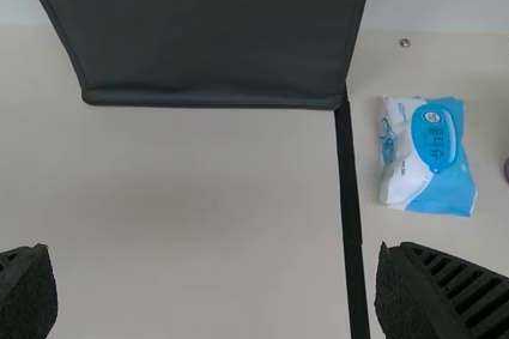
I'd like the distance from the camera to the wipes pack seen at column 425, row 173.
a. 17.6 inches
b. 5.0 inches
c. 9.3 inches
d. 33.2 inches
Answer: a. 17.6 inches
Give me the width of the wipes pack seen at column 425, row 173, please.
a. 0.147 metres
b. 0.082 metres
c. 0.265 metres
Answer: b. 0.082 metres
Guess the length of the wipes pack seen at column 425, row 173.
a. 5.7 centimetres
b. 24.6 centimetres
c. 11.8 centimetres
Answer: c. 11.8 centimetres
